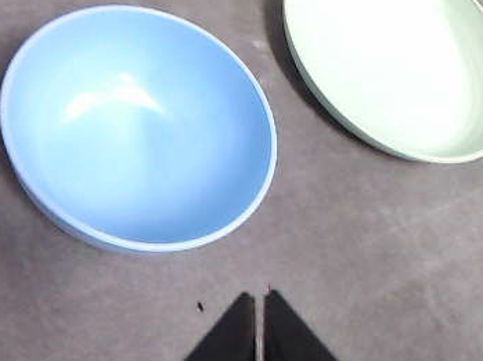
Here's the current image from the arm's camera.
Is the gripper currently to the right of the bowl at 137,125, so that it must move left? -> yes
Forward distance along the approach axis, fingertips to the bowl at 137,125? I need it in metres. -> 0.238 metres
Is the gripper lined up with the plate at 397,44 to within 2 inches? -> no
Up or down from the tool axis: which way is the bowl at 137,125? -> down
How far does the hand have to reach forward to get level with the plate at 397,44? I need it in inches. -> 15.3 inches
